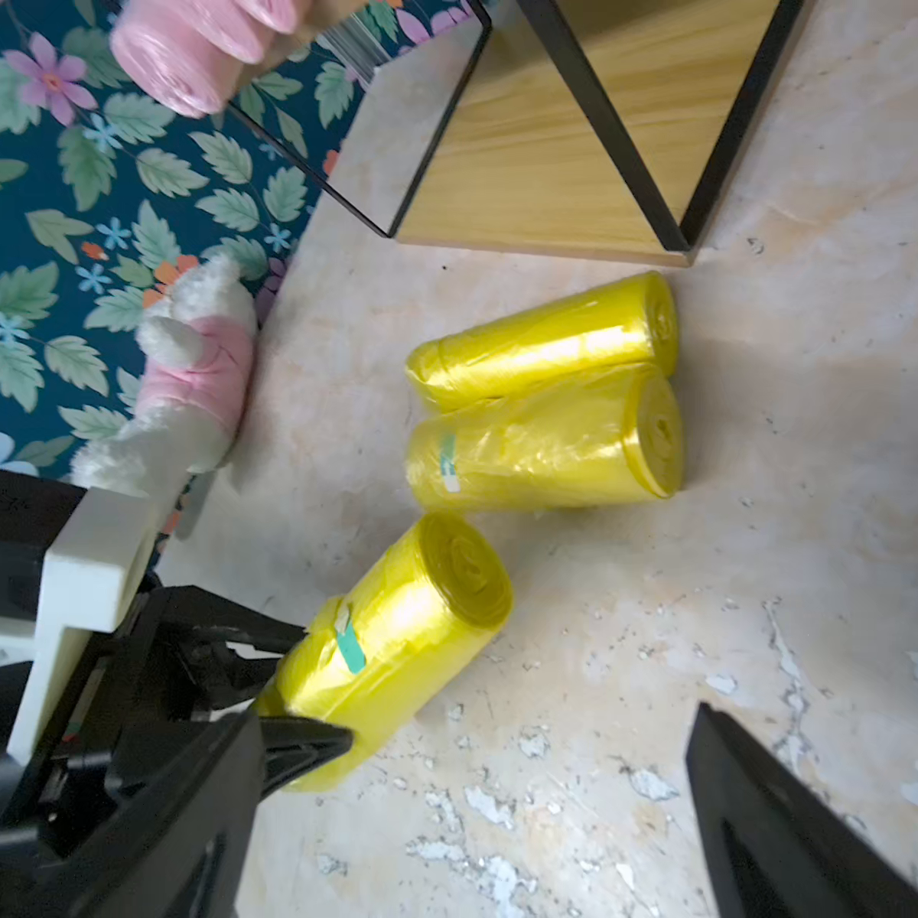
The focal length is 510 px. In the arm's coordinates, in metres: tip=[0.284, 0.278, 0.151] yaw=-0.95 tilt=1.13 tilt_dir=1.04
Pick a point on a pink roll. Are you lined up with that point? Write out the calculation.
Pink roll: at (173, 62)
Where the gripper would land if it went straight down: (717, 750)
Offset right in the image: about -0.126 m
Offset up in the image: about 0.274 m
Image right, in the arm's axes = (cos(yaw), sin(yaw)) = (cos(-0.95), sin(-0.95)) = (0.582, -0.813)
Image up, in the arm's axes = (-sin(yaw), cos(yaw)) = (0.813, 0.582)
Move = offset right * image right + offset up * image up = -0.126 * (0.582, -0.813) + 0.274 * (0.813, 0.582) = (0.149, 0.262) m
Target = tip + move = (0.284, 0.278) + (0.149, 0.262) = (0.433, 0.540) m
Length of the move = sqrt(0.149^2 + 0.262^2) = 0.301 m
Lined up (within 0.02 m)? 0.301 >= 0.02, so no
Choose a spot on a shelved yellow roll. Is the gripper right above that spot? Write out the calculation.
Shelved yellow roll: at (581, 441)
Where the gripper would land if it went straight down: (717, 750)
Offset right in the image: about -0.011 m
Offset up in the image: about 0.100 m
Image right, in the arm's axes = (cos(yaw), sin(yaw)) = (cos(-0.95), sin(-0.95)) = (0.582, -0.813)
Image up, in the arm's axes = (-sin(yaw), cos(yaw)) = (0.813, 0.582)
Move = offset right * image right + offset up * image up = -0.011 * (0.582, -0.813) + 0.100 * (0.813, 0.582) = (0.075, 0.067) m
Target = tip + move = (0.284, 0.278) + (0.075, 0.067) = (0.359, 0.345) m
Length of the move = sqrt(0.075^2 + 0.067^2) = 0.101 m
Lined up (within 0.02 m)? 0.101 >= 0.02, so no
